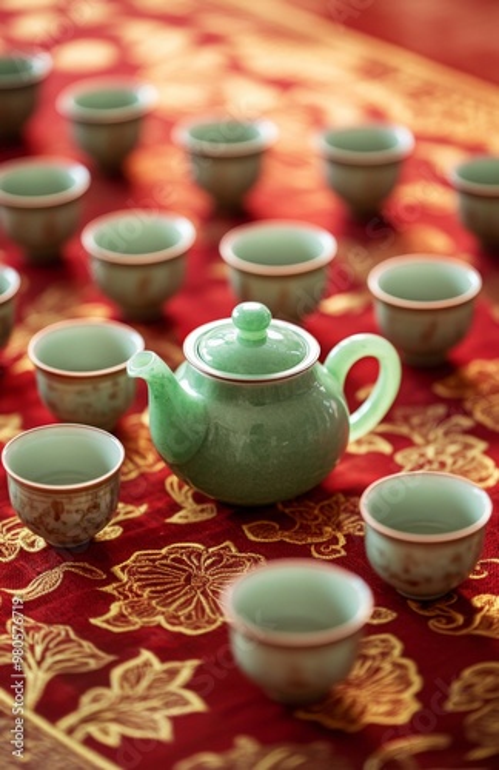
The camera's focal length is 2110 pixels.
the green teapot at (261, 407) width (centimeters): 13.0
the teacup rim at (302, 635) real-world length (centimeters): 6.8
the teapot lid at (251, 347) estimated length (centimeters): 7.0
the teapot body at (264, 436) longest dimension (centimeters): 9.7
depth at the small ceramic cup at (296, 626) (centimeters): 99.2
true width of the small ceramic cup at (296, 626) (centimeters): 6.7
